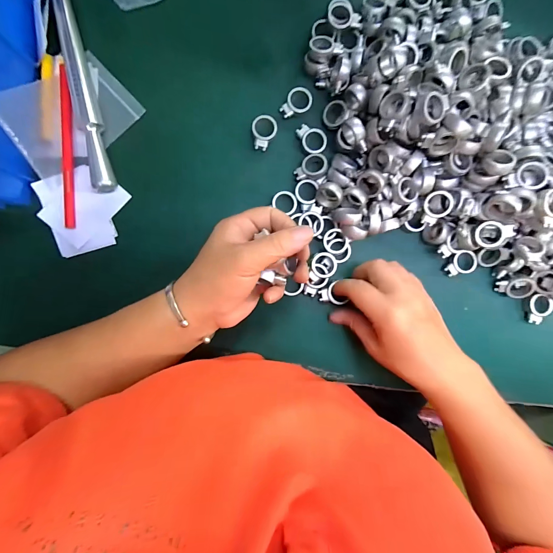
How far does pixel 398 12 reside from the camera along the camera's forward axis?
0.993 feet

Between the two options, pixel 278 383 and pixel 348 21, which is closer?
pixel 278 383

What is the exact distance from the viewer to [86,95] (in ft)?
0.94

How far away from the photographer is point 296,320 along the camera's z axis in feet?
1.03

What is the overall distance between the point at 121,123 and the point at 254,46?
0.509 ft

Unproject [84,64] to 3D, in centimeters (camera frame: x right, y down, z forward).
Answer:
(-18.7, -20.6, 29.0)

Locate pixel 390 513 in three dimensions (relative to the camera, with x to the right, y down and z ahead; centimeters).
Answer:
(6.5, 13.5, 17.0)

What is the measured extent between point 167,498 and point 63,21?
1.308ft

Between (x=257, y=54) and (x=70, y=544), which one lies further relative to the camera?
(x=257, y=54)

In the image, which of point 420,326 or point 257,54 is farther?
point 257,54

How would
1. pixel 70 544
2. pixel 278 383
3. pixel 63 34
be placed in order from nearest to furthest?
1. pixel 70 544
2. pixel 278 383
3. pixel 63 34

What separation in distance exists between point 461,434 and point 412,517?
11.0cm

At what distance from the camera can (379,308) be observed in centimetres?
25.9

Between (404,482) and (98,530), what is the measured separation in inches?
6.82

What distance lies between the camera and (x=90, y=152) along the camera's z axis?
287 mm

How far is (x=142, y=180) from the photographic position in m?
0.30

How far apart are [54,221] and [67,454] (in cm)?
23.6

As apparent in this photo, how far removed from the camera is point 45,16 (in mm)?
274

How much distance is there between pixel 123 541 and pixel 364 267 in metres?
0.25

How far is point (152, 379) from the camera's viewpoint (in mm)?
205

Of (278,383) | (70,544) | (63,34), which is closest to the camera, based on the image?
(70,544)

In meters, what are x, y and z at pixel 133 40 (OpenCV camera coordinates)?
(-0.143, -0.236, 0.298)

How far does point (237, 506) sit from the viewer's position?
140mm
